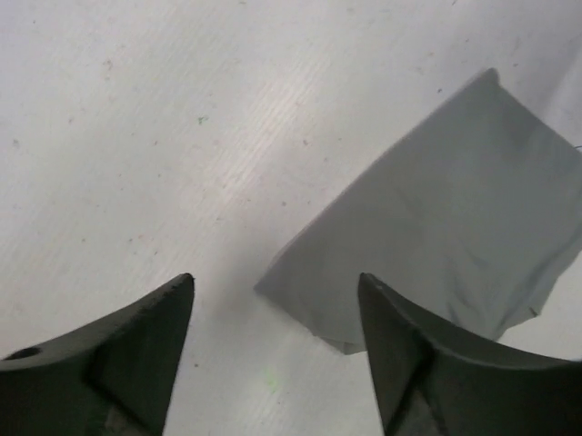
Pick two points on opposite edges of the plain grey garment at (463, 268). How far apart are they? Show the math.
Physical size ≈ 15.5 cm
Opposite edges: (368, 169), (515, 323)
Size in the image = √((515 - 368)² + (323 - 169)²) = 213 px
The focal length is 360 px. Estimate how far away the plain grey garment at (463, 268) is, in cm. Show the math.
Depth = focal length × physical size / size in the image = 360 × 15.5 / 213 = 26.2 cm
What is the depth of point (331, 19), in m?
0.246
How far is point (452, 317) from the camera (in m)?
0.248
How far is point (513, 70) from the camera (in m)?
0.264
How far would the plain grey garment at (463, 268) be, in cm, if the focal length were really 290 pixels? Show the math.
Depth = focal length × physical size / size in the image = 290 × 15.5 / 213 = 21.1 cm
